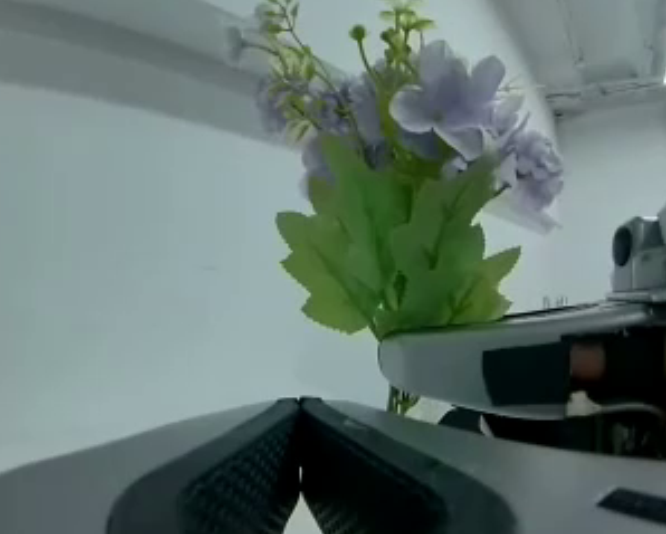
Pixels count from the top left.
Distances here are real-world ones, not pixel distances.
Q1. Quick check: how far is pixel (477,309) from pixel (568,356)? Reply in plain English.
A1. approx 4.9 cm

Q2. how far is pixel (296,465) from pixel (557,347) in real life
Reply in plain English.
A2. About 9.3 cm apart.

Q3. what is distance of pixel (486,380) to the camera
Reply in plain English.
A3. Approximately 11.4 cm.

Q4. What's the camera depth reading for pixel (401,445)? Reply in plain English.
A4. 8.3 cm.

Q5. What's the spatial distance between pixel (401,445) and pixel (278,425)? Reply in plain English.
A5. Best guess: 3.7 cm.

Q6. Distance of pixel (568,356) from the lens? Reply in plain English.
A6. Close to 9.9 cm.

